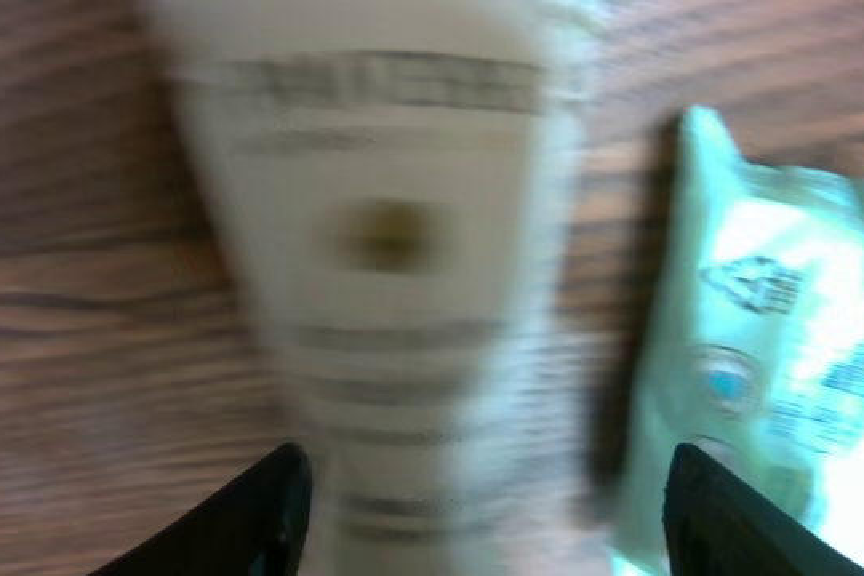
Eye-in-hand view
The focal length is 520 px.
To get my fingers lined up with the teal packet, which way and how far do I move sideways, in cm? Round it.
5 cm right.
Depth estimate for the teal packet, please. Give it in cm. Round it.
Around 8 cm.
